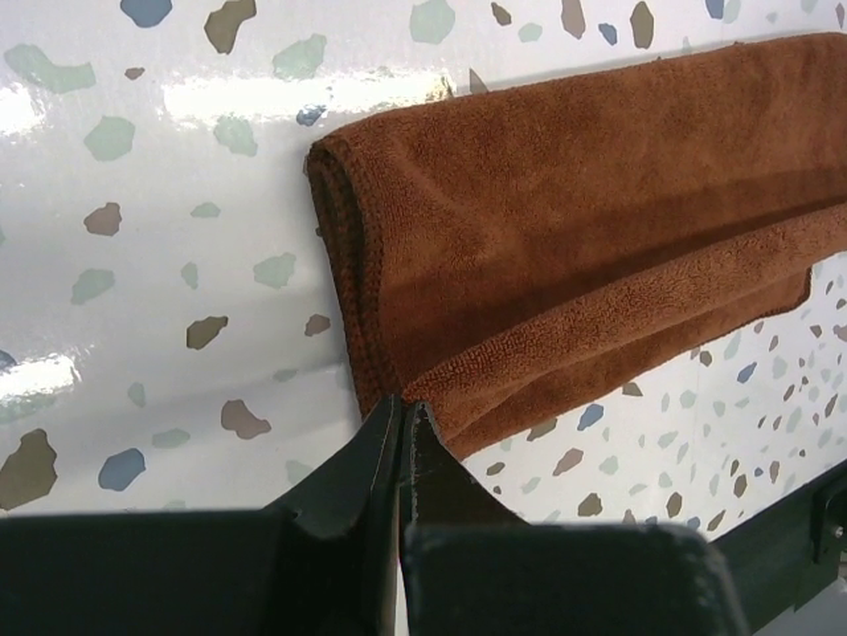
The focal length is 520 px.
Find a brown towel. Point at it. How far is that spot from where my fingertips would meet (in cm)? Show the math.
Where the fingertips would meet: at (403, 407), depth ≈ 14.8 cm
Brown towel: at (536, 241), depth ≈ 21.7 cm
Ahead = object depth − fingertip depth = 21.7 − 14.8 = 6.9 cm
Right of the fingertips ≈ 5.2 cm
Down from the fingertips ≈ -5.8 cm
Total distance = √(ahead² + right² + down²) = √(6.9² + 5.2² + (-5.8)²) = 10.4 cm
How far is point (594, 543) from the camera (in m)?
0.033
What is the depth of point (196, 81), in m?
0.155
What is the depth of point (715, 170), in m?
0.260
